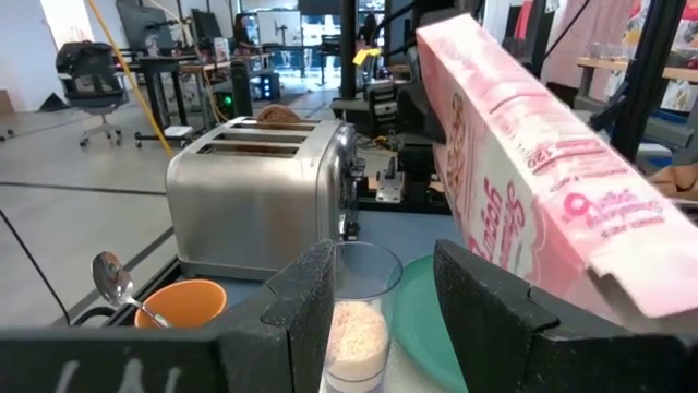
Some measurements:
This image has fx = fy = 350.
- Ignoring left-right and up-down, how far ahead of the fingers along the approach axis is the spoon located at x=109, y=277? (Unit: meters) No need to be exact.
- 0.17 meters.
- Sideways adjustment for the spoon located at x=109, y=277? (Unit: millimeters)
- Left 224 millimeters.
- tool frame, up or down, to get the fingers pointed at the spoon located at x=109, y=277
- Down.
